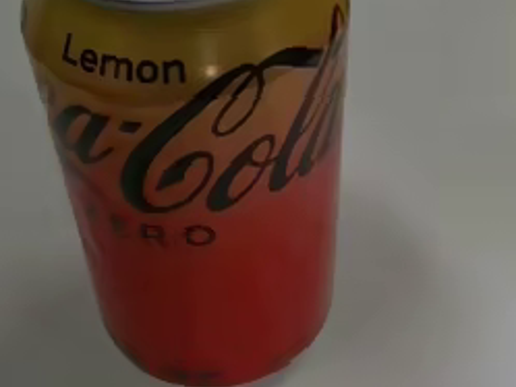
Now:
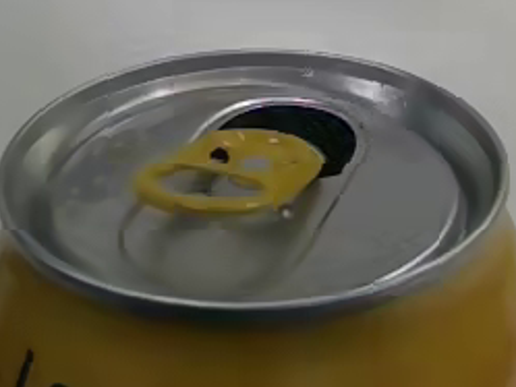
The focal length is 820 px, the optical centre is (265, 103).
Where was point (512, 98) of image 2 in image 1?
out of view
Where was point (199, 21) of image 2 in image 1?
out of view
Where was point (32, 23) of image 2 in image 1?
out of view
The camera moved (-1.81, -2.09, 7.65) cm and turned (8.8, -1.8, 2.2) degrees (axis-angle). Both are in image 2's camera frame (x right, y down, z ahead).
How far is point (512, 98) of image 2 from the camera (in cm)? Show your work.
Same point in image 1: out of view, so can't triangulate
Estimated depth ≈ 32.9 cm
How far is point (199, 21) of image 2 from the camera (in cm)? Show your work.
Same point in image 1: out of view, so can't triangulate
Estimated depth ≈ 39.3 cm
